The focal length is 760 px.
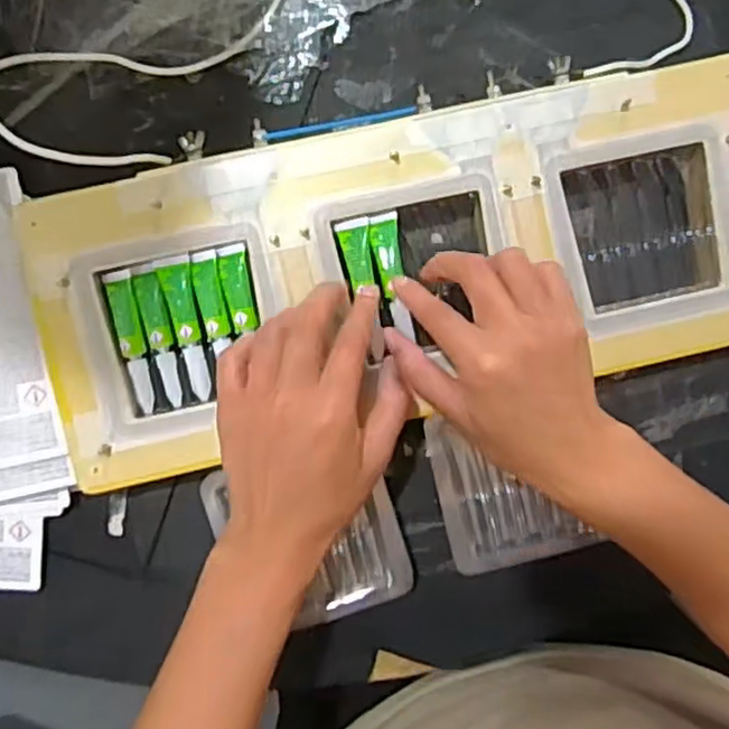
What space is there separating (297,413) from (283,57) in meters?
0.221

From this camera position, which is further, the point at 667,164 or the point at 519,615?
the point at 519,615

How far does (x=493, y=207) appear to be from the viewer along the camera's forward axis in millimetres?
427

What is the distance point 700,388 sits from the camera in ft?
1.576

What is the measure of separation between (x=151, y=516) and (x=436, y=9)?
1.177 ft

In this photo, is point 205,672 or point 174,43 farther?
point 174,43

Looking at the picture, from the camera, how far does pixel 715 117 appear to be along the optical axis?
41.7cm

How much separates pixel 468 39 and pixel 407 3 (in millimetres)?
43

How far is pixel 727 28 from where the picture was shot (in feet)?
1.449

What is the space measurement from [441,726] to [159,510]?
0.699 feet

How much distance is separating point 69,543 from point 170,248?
0.197m

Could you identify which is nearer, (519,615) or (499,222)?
(499,222)

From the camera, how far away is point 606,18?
44.8 cm

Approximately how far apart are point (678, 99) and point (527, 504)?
26.1 cm

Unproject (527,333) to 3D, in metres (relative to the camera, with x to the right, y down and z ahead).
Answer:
(0.081, -0.016, 0.371)

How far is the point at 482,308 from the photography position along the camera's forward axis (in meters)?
0.381

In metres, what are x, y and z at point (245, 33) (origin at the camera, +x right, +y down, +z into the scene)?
(-0.071, -0.198, 0.445)

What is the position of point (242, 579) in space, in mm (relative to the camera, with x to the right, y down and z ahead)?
(-59, 104, 385)

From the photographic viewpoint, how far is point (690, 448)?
0.485 meters

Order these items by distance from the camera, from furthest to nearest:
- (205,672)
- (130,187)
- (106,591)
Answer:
(106,591), (130,187), (205,672)

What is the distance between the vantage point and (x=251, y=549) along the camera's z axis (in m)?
0.389

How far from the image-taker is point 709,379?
0.481 meters

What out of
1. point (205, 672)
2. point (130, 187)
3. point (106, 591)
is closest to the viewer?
point (205, 672)
